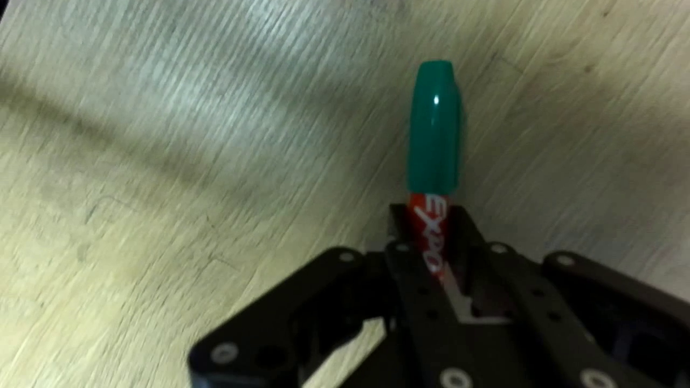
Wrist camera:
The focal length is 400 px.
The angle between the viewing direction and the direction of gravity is 12 degrees.
